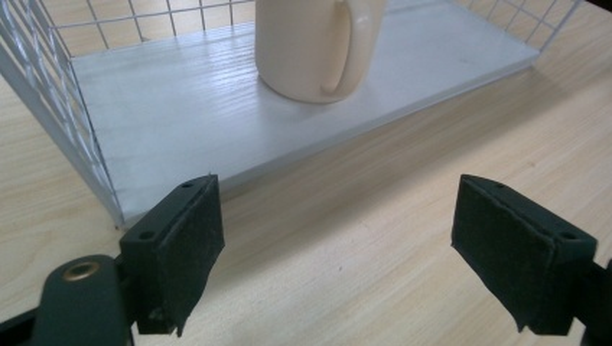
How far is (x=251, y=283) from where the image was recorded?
15.7 cm

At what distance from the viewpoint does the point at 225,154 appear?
0.610 feet

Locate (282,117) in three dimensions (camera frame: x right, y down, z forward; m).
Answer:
(-0.016, -0.038, 0.211)

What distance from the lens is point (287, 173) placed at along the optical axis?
20.2cm

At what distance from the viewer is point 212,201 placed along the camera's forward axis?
92mm

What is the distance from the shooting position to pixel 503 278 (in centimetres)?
7.7

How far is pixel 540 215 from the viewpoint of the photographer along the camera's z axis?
71 mm

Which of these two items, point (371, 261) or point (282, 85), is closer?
point (371, 261)

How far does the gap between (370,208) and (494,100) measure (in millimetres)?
180

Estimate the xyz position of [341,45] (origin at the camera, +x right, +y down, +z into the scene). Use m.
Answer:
(0.020, -0.073, 0.179)

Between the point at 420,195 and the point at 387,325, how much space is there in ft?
0.28

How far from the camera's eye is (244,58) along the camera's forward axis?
24.8 centimetres

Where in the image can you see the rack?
(65,130)

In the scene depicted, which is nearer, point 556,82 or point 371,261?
point 371,261

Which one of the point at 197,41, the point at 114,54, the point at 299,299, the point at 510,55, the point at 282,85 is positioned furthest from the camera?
the point at 510,55

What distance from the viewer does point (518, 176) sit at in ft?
0.74

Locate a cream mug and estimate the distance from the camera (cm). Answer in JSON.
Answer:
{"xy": [318, 46], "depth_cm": 18.1}

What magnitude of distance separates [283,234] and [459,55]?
9.55 inches

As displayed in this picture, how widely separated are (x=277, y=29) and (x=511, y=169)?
192 mm
